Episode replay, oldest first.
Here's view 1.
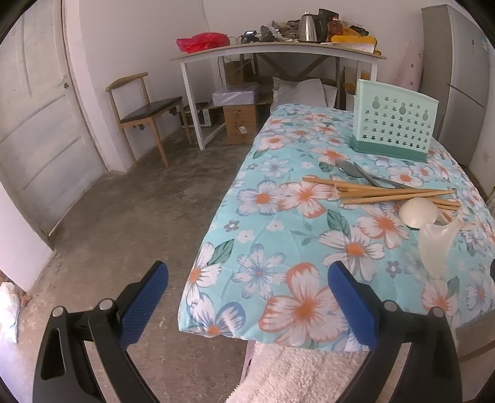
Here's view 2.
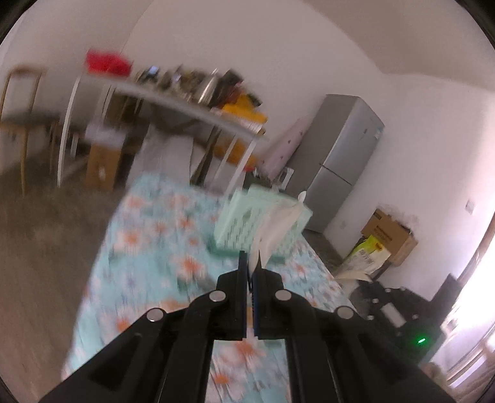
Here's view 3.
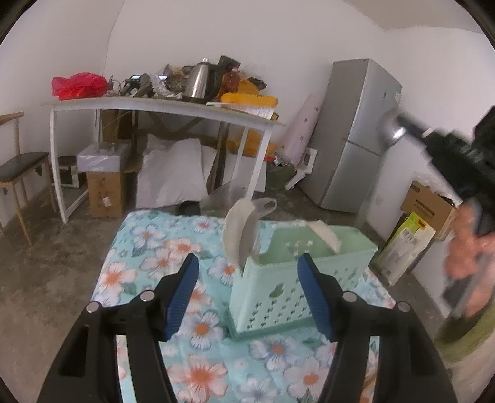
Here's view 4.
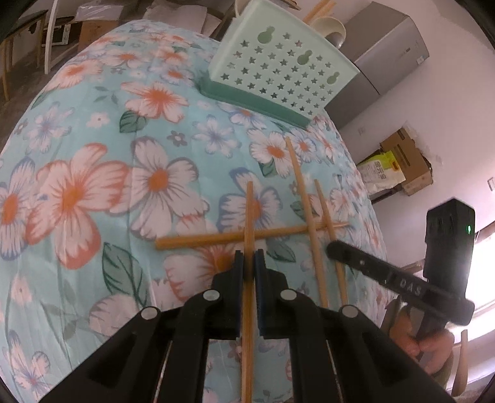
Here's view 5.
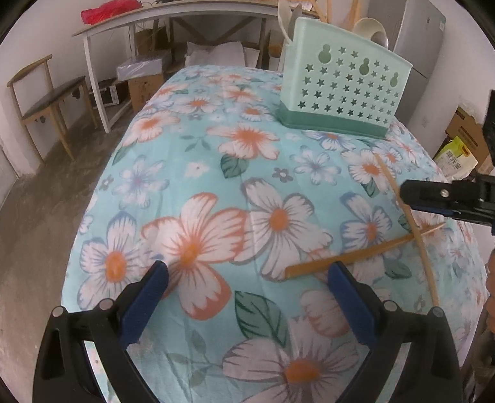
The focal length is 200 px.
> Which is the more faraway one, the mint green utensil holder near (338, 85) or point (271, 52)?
Point (271, 52)
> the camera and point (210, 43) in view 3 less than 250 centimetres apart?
Yes
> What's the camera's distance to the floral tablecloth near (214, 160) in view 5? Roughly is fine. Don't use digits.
Sixteen centimetres
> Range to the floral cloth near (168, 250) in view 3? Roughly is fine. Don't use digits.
Thirty-two centimetres
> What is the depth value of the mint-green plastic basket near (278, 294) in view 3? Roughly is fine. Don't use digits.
Nineteen centimetres
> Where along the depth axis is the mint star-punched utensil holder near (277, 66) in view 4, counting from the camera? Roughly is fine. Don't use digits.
Twenty centimetres
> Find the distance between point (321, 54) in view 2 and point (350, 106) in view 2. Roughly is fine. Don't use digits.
Ninety centimetres
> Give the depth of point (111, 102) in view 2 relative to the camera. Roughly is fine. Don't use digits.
One hundred twenty-three centimetres
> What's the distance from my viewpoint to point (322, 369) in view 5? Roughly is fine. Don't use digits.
Seven centimetres
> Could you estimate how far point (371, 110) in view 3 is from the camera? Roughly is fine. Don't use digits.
One hundred forty-six centimetres
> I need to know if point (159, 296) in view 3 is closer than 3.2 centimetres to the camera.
No
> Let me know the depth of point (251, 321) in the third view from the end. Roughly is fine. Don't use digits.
Twenty centimetres
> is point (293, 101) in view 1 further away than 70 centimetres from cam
Yes
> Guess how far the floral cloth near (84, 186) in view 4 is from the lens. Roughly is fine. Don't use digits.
Nine centimetres
